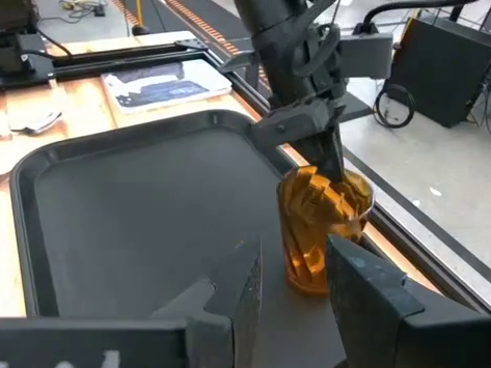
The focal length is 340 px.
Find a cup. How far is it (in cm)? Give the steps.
Location: (324, 206)
Edges: (281, 230), (361, 230)
Apparent span = 361 - 281 = 80 px
Actual span ≈ 7.7 cm
Distance = focal length × actual span / apparent span = 340 × 7.7 / 80 = 32.7 cm
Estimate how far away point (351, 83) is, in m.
2.822
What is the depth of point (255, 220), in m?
0.449
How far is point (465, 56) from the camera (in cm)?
218.6
